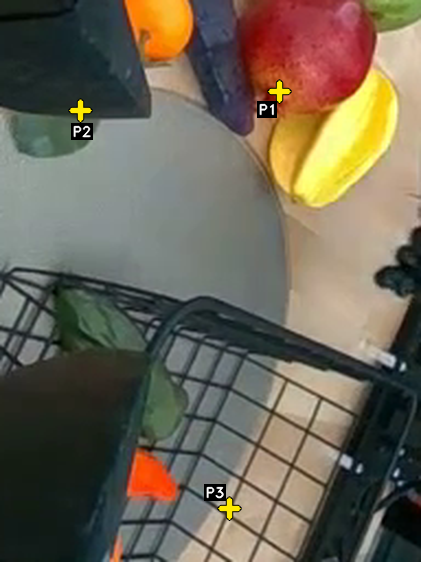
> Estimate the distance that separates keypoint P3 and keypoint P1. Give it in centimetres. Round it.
35
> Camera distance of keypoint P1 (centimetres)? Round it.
42
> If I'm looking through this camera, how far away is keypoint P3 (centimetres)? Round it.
60
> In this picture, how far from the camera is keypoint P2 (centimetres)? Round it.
10
